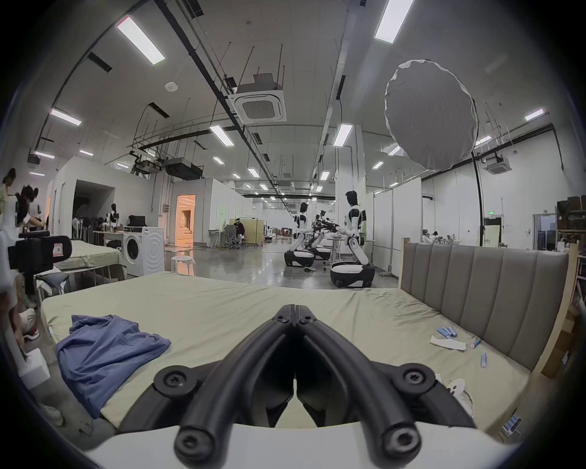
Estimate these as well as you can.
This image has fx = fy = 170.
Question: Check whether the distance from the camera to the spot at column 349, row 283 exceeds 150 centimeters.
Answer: Yep.

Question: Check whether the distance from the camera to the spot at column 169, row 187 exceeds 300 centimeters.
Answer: Yep.

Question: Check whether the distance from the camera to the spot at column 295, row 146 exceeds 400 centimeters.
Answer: Yep.

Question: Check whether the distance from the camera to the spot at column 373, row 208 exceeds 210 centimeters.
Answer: Yep.

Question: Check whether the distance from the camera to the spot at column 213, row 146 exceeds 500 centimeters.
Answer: Yep.

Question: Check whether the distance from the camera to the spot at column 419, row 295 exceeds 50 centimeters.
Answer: Yep.

